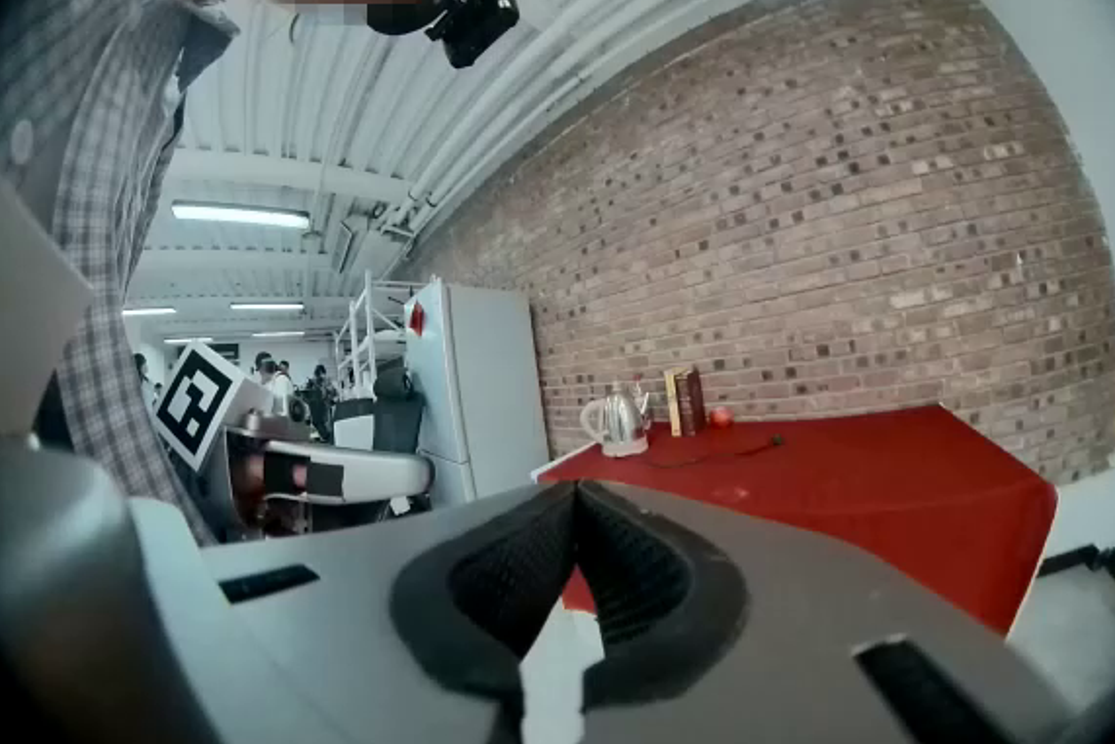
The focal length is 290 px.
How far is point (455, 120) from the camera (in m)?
1.75
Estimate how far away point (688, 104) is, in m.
1.05
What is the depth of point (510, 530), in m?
0.07
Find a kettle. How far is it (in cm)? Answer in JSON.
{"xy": [614, 422], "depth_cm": 95.0}
